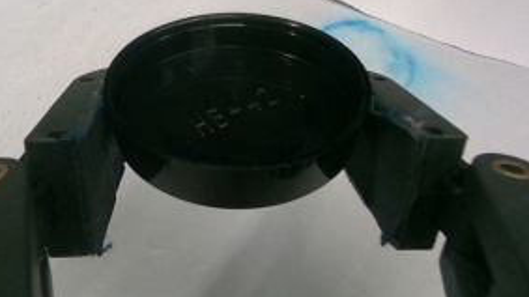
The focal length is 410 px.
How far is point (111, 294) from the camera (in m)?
0.13
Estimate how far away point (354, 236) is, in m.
0.14
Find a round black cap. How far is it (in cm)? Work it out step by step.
Position in the image: (238, 111)
Edge pixels: (105, 111), (371, 111)
Apparent size = 371 - 105 = 266 px
Real size ≈ 5.7 cm
Depth = focal length · real size / apparent size = 410 · 5.7 / 266 = 8.8 cm
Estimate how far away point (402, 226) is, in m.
0.08
